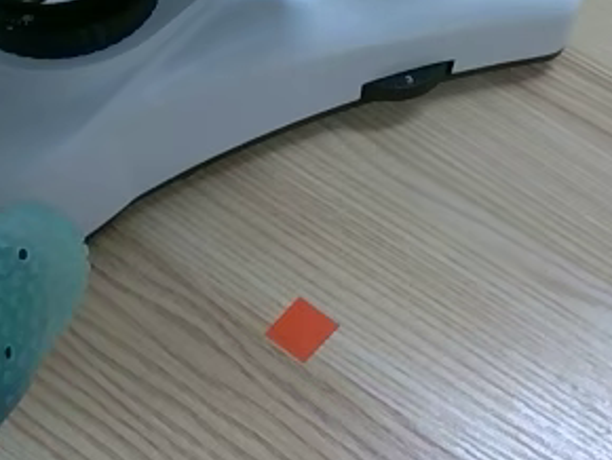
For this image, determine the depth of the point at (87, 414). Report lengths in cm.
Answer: roughly 28.7 centimeters
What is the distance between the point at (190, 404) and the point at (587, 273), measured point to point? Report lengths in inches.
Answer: roughly 6.2 inches
